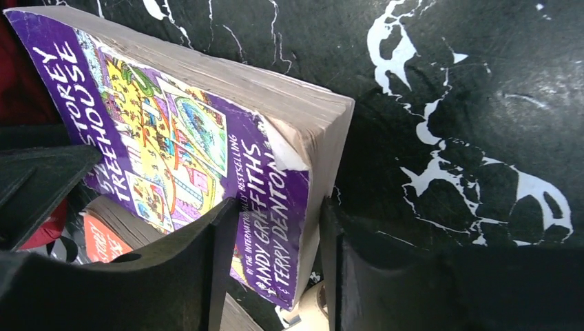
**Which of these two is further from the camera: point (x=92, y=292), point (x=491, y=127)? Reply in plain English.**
Given point (x=92, y=292) and point (x=491, y=127), the farther one from the lens is point (x=491, y=127).

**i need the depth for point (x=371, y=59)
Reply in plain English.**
The camera is separated from point (x=371, y=59) by 11.2 centimeters.

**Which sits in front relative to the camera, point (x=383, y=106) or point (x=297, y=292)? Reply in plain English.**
Of point (x=383, y=106) and point (x=297, y=292), the one in front from the camera's view is point (x=383, y=106).

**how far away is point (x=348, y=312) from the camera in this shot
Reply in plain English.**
The picture puts point (x=348, y=312) at a depth of 7.7 centimeters.

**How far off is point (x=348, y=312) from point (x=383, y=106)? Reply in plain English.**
Going straight from point (x=383, y=106) to point (x=348, y=312) covers 7.6 centimeters.

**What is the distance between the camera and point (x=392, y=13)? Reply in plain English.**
The distance from the camera to point (x=392, y=13) is 10.1 centimeters.

